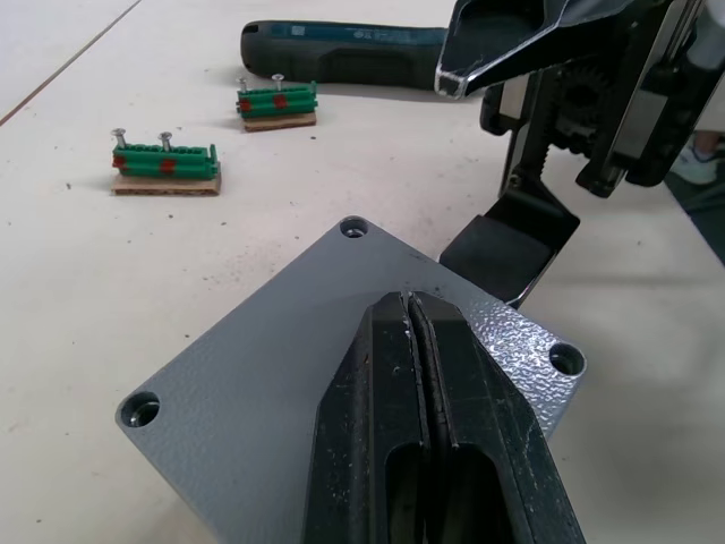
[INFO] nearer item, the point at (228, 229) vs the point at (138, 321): the point at (138, 321)
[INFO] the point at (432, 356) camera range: 71 mm
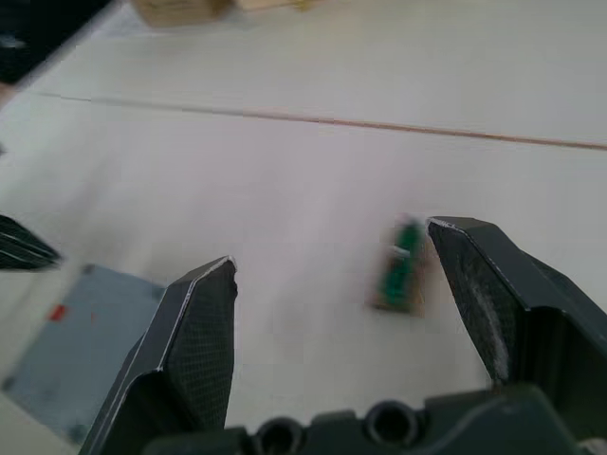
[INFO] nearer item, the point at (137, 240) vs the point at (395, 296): the point at (395, 296)
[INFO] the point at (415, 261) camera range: 191 mm
